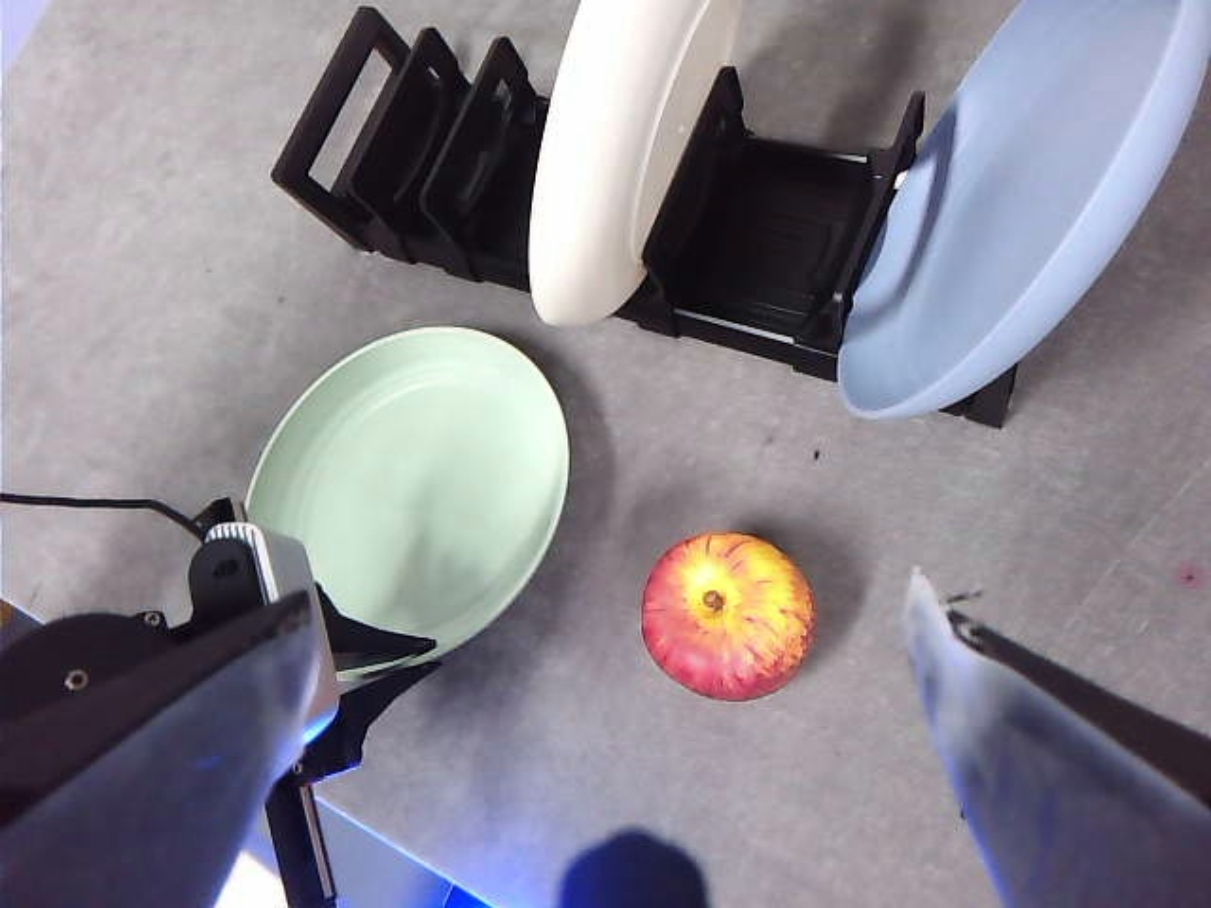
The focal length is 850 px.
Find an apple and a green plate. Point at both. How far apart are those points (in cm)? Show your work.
Apple: pixel (729, 610), depth: about 34.5 cm
Green plate: pixel (413, 468), depth: about 48.6 cm
Gap across the image: about 17.1 cm
Depth gap = 48.6 - 34.5 = 14.1 cm
Total distance = sqrt(gap across the image^2 + depth gap^2) = sqrt(17.1^2 + 14.1^2) = 22.2 cm
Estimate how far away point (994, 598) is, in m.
0.371
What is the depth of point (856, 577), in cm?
39.3
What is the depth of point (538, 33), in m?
0.553
